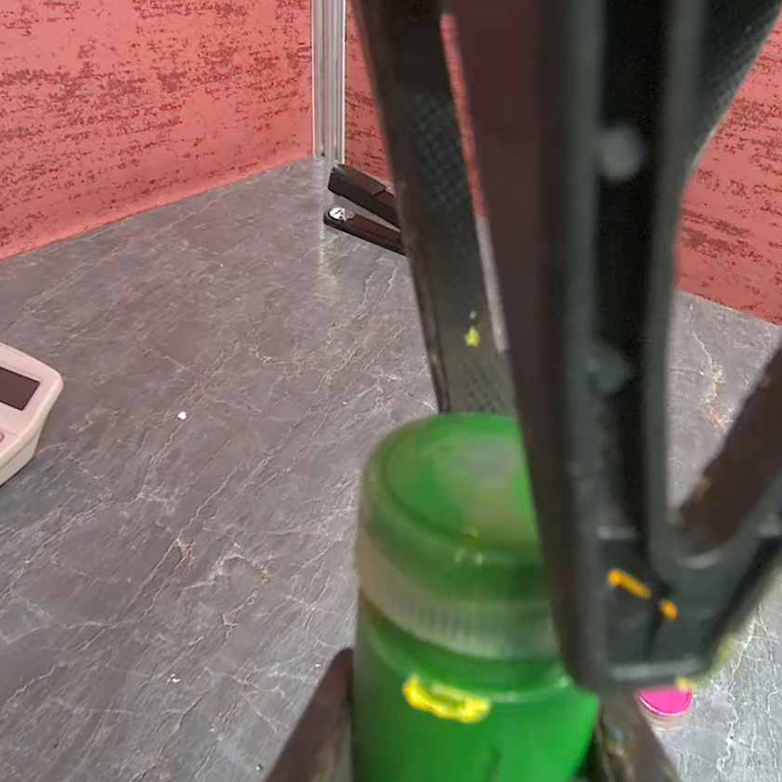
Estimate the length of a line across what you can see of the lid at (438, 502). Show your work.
Actual size ≈ 2.8 cm
Opposite edges: (425, 420), (464, 653)
Size in the image = √((464 − 425)² + (653 − 420)²) = 236 px
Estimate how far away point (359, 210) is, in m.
0.709
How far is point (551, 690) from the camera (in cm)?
6.6
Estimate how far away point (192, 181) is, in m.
0.757
